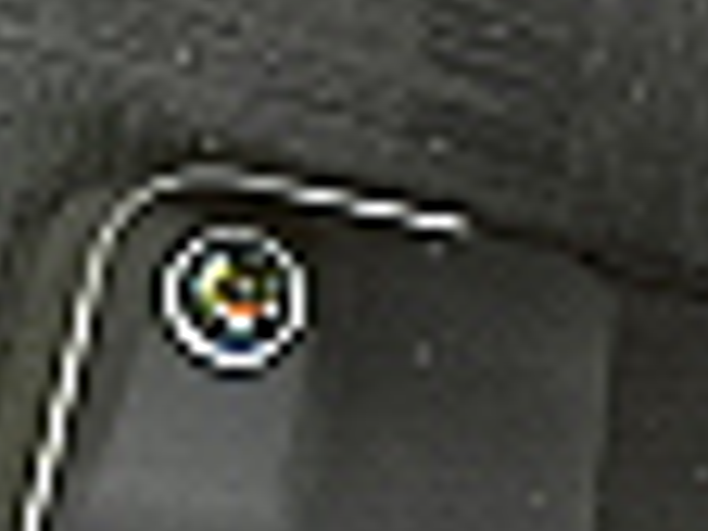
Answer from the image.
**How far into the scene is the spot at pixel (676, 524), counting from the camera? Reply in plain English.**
Estimated at 0.543 meters.

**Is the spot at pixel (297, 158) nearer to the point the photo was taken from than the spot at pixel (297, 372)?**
No

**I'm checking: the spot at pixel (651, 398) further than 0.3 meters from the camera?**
Yes

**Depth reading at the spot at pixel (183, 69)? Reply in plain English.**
Maybe 0.780 meters.

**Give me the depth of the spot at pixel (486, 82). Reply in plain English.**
Approximately 0.835 meters.

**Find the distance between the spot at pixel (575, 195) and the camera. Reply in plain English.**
Somewhere near 0.836 meters.

